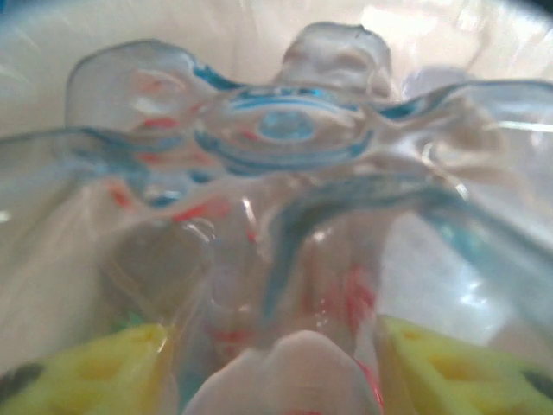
Guess how far the spot at (397, 329) is from the lens. (Unit: mm) Number only.

78

Estimate the camera's range to the spot at (418, 350). (Unit: mm) Number only.

70

How far away does the spot at (419, 334) sit from the point where this was shot (mm)? Number only.

75

